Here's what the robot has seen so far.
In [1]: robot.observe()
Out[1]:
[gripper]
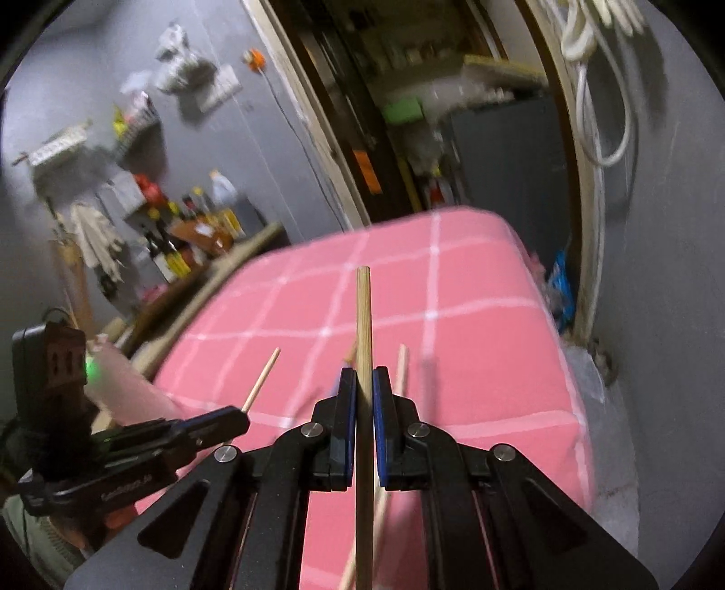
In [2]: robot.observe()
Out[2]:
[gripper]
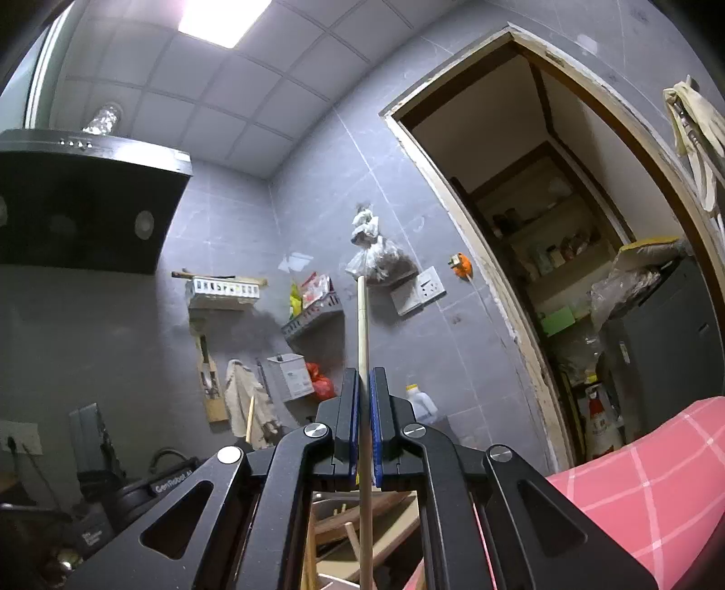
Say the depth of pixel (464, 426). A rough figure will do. Around 72 cm.
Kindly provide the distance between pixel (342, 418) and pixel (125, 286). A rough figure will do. Around 98 cm.
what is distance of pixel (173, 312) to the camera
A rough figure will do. Around 78 cm.
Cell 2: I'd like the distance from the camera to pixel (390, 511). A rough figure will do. Around 46 cm.
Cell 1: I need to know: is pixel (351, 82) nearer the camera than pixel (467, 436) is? Nope.
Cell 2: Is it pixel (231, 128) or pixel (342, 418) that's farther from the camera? Pixel (231, 128).
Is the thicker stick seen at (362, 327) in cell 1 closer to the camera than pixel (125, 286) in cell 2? Yep.
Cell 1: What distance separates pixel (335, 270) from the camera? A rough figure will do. Around 36 cm.
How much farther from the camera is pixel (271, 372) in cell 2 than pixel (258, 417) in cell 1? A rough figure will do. 74 cm.
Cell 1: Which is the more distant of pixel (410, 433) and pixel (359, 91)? Pixel (359, 91).
